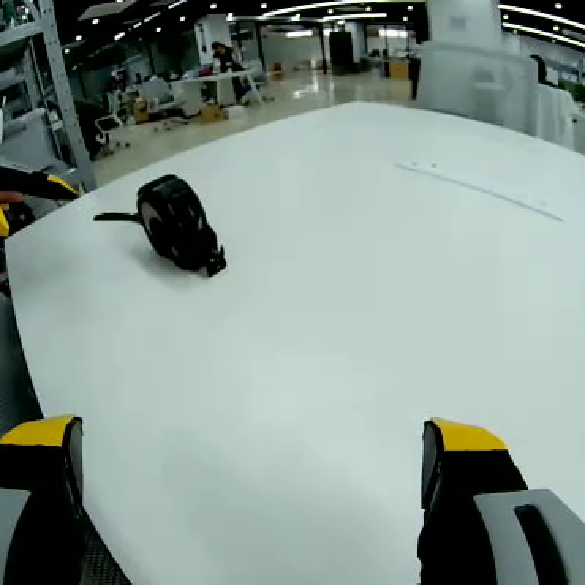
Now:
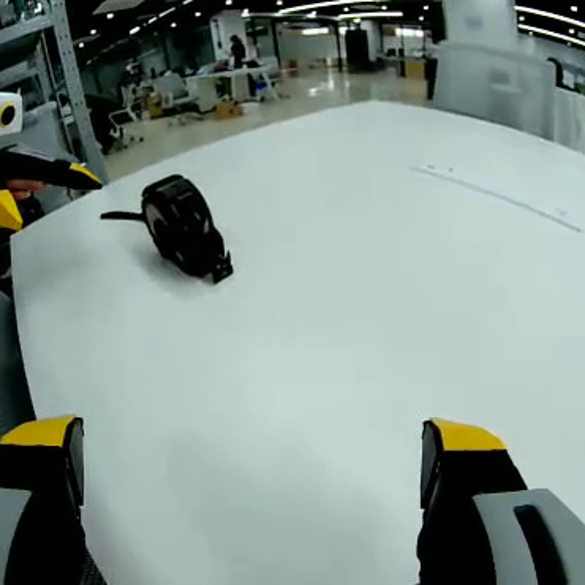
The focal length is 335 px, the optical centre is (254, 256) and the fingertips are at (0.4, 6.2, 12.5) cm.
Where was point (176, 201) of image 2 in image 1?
[171, 199]
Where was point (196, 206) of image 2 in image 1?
[191, 203]
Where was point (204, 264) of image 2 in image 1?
[199, 259]
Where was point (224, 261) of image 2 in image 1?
[218, 255]
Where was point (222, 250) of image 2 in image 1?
[215, 245]
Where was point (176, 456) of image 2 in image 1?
[173, 456]
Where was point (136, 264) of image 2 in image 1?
[132, 263]
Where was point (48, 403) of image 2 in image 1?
[53, 400]
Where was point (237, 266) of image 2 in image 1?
[231, 260]
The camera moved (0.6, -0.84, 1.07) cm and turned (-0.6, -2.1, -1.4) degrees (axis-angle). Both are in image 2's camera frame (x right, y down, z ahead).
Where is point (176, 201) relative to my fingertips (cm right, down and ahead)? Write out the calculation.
In image 1: (171, 199)
Lens distortion: small
Corrected for the turn = (171, 199) rotated by (0.6, 2.1, 1.4) degrees = (185, 194)
Disparity in x = 185 - 176 = 9 px, too small to triangulate
Estimated depth: about 29.7 cm
Right of the camera: about -7.2 cm
Down from the camera: about -5.0 cm
Offset = (right, down, depth) - fingertips = (-7.2, -5.0, 29.7) - (0.4, 6.2, 12.5) = (-7.6, -11.2, 17.2) cm
Between the fingers? no
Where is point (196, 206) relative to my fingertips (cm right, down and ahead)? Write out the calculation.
In image 1: (191, 203)
Lens distortion: small
Corrected for the turn = (191, 203) rotated by (0.6, 2.1, 1.4) degrees = (205, 198)
Disparity in x = 205 - 196 = 9 px, too small to triangulate
Estimated depth: about 30.1 cm
Right of the camera = (x - centre x) * depth / focal length = (196 - 254) * 30.1 / 335 = -5.2 cm
Down from the camera = (y - centre y) * depth / focal length = (206 - 256) * 30.1 / 335 = -4.5 cm
Offset = (right, down, depth) - fingertips = (-5.2, -4.5, 30.1) - (0.4, 6.2, 12.5) = (-5.6, -10.7, 17.6) cm
Between the fingers? no
